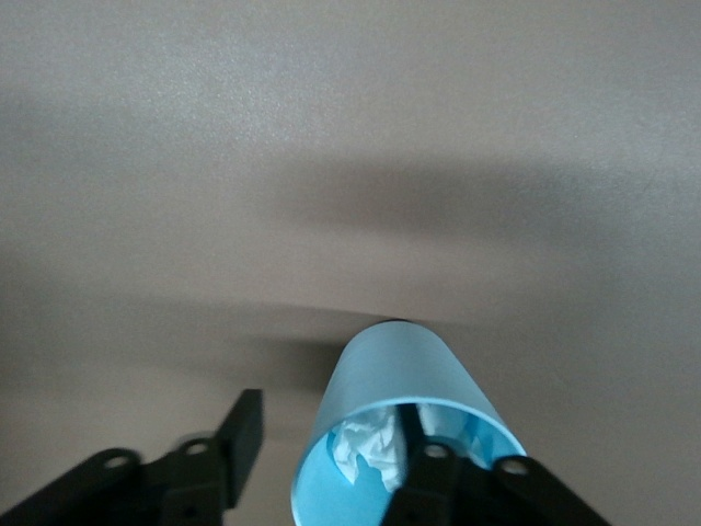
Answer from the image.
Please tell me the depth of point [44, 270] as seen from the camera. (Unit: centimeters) about 19.8 cm
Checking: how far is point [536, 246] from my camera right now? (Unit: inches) about 7.5 in
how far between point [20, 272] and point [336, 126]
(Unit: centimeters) about 16.4 cm
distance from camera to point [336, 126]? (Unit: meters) about 0.178 m
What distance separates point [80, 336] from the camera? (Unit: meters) about 0.207 m
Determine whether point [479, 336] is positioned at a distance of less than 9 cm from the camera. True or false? false
